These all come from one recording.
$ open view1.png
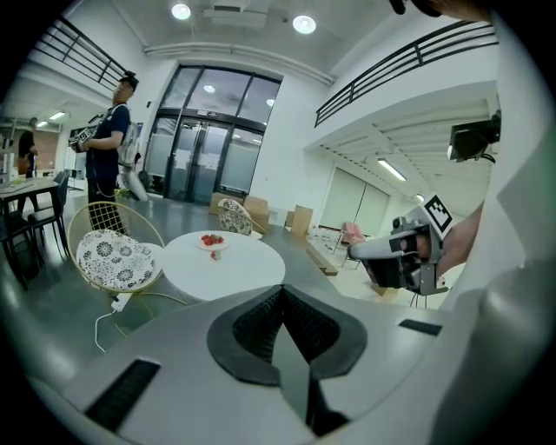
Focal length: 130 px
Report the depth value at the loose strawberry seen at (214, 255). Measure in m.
~0.45 m
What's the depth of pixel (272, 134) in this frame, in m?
~3.27 m
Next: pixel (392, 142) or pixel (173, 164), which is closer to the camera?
pixel (392, 142)
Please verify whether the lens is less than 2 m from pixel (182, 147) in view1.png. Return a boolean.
false
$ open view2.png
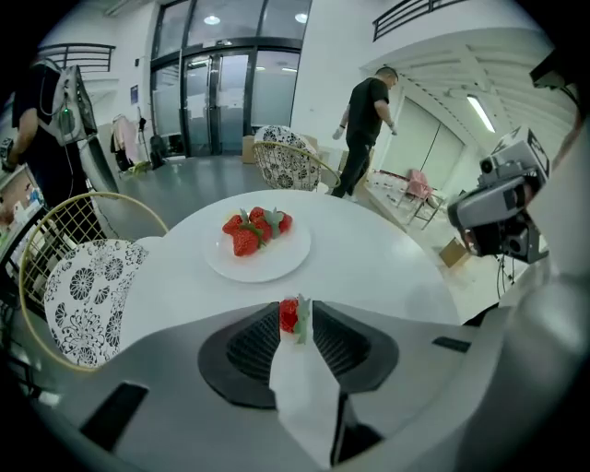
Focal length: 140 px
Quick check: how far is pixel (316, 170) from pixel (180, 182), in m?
~2.52 m
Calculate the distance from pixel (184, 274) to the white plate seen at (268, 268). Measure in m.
~0.11 m
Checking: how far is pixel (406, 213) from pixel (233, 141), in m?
~4.29 m
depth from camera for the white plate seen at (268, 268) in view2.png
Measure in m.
~0.16 m
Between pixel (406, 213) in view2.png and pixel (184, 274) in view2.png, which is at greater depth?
pixel (406, 213) in view2.png
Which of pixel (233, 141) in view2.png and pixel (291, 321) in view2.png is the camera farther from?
pixel (233, 141) in view2.png
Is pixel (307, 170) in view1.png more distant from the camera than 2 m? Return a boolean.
true
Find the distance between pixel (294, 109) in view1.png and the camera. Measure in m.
~3.13 m
